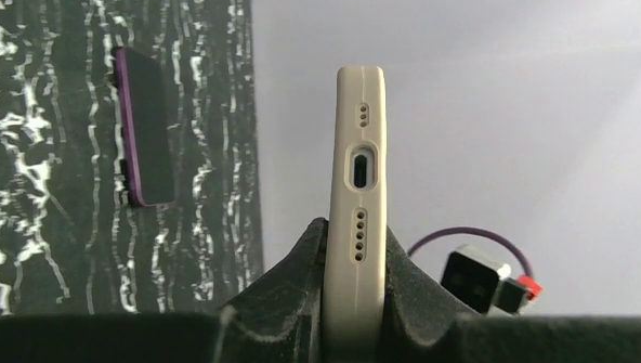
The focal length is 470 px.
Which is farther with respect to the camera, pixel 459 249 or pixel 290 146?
pixel 290 146

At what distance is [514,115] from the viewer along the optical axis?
784 mm

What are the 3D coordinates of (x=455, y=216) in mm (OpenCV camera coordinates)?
(232, 59, 787)

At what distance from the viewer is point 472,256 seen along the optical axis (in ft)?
1.099

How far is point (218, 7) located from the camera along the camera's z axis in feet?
2.268

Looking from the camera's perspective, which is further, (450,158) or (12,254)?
(450,158)

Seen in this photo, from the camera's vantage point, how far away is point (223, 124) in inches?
26.50

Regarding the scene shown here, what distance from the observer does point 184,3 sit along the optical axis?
580mm

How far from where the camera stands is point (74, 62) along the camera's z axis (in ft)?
1.226

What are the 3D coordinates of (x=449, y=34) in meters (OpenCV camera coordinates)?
(0.235, -0.267, 0.827)

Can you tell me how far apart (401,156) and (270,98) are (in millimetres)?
263

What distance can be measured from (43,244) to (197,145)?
0.270 meters

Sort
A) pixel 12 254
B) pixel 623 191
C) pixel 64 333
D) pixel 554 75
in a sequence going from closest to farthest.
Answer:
pixel 64 333 < pixel 12 254 < pixel 623 191 < pixel 554 75

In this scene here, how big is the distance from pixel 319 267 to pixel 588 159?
782 mm

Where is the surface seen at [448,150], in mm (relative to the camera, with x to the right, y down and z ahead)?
(225, -55, 801)

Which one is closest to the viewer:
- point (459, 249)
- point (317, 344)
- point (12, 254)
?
point (317, 344)

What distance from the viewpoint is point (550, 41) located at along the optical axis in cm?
78.2

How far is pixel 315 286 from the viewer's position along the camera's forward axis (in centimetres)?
9.4

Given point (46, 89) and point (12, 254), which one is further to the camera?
point (46, 89)

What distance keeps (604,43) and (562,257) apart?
0.373 metres

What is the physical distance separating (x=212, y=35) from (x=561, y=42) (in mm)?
581

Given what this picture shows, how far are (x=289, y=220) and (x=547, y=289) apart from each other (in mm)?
448

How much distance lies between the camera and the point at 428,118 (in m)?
0.815
